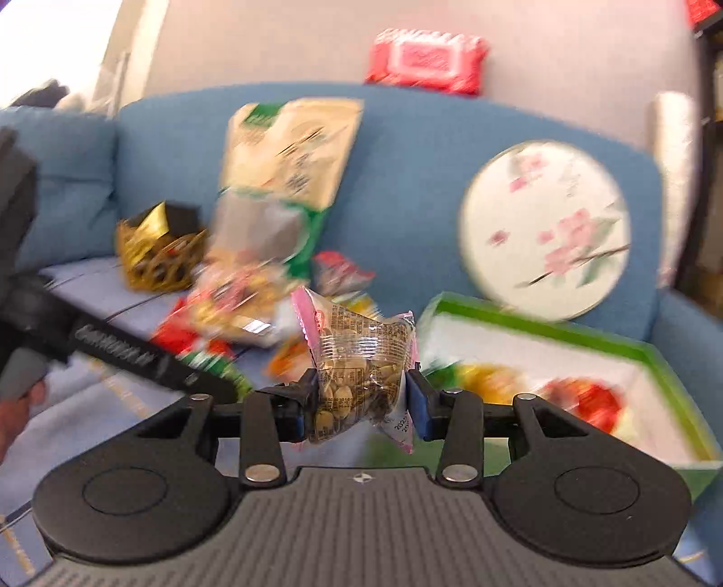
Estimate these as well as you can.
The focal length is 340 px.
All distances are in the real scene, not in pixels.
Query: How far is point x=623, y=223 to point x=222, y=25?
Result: It comes to 79.6 centimetres.
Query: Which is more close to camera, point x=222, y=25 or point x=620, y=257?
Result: Point x=620, y=257 is in front.
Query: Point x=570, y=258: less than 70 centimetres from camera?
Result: yes
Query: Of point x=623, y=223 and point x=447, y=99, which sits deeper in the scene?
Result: I think point x=447, y=99.
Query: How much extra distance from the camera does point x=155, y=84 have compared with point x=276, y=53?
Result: Around 9.2 centimetres, I think.
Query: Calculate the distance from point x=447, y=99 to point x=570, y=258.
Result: Roughly 25.7 centimetres.
